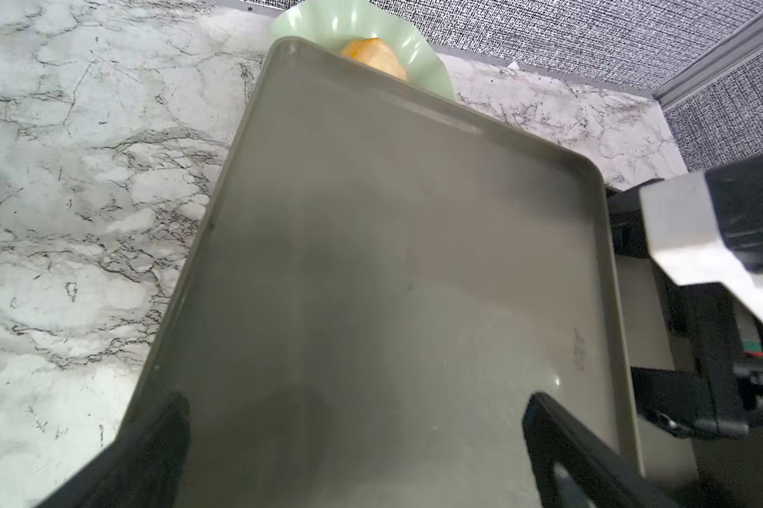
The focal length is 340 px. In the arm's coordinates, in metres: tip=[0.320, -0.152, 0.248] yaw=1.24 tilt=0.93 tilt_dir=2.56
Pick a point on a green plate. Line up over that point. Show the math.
Green plate: at (328, 17)
Going straight down, the gripper lands at: (320, 399)
Offset right in the picture ≈ 0.034 m
Offset up in the picture ≈ 0.373 m
Picture right, in the arm's axes = (cos(yaw), sin(yaw)) = (cos(1.24), sin(1.24)) = (0.325, 0.946)
Picture up, in the arm's axes = (-sin(yaw), cos(yaw)) = (-0.946, 0.325)
Move = offset right × picture right + offset up × picture up = 0.034 × (0.325, 0.946) + 0.373 × (-0.946, 0.325) = (-0.342, 0.153) m
New position = tip + move = (0.320, -0.152) + (-0.342, 0.153) = (-0.022, 0.001) m
Distance to move = √((-0.342)² + 0.153²) = 0.375 m
Lined up before moving (within 0.02 m)? 0.375 ≥ 0.02, so no
